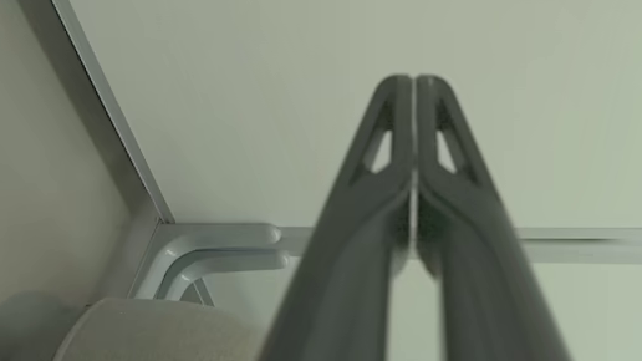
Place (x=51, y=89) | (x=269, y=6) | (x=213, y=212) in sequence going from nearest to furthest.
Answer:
(x=269, y=6)
(x=51, y=89)
(x=213, y=212)

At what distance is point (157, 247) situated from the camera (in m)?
0.971

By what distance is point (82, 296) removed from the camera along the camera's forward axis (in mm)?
899

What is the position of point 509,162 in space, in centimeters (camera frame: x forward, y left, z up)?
(74.6, -23.5, 2.2)

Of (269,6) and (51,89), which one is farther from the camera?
(51,89)

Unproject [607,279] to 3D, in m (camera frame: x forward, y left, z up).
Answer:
(0.861, -0.408, -0.142)

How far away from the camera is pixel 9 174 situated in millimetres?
741

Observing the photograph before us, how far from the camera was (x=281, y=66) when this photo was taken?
0.698 m

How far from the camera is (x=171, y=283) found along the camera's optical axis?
99.1 centimetres

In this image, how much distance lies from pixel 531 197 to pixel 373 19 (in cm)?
33.5

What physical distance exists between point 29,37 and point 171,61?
181mm

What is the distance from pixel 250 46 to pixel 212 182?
0.251 metres

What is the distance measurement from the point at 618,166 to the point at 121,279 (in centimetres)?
72.7

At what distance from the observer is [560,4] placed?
566 millimetres

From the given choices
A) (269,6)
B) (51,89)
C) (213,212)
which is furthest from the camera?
(213,212)

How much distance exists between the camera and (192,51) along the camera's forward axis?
0.706 metres

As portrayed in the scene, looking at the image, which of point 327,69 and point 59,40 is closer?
point 327,69

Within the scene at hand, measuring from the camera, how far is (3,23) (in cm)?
70.6

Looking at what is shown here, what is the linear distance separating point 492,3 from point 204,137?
0.411m

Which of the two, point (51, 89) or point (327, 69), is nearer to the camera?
point (327, 69)

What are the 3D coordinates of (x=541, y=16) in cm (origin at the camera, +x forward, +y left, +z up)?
(58.2, -22.6, 16.5)

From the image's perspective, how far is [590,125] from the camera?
0.677 m

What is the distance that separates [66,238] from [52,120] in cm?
15.7
